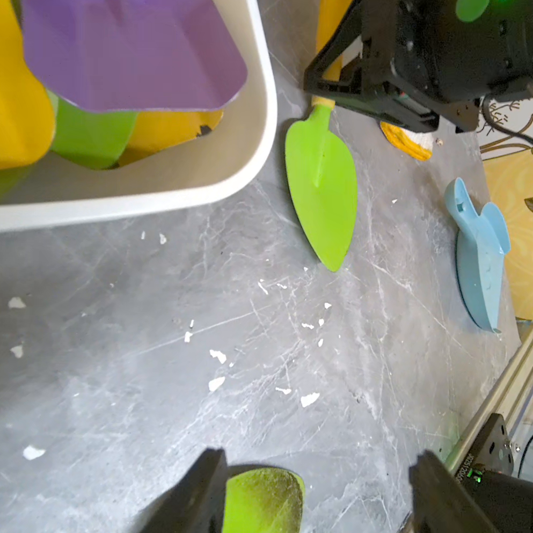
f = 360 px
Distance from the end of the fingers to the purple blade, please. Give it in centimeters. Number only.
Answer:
16
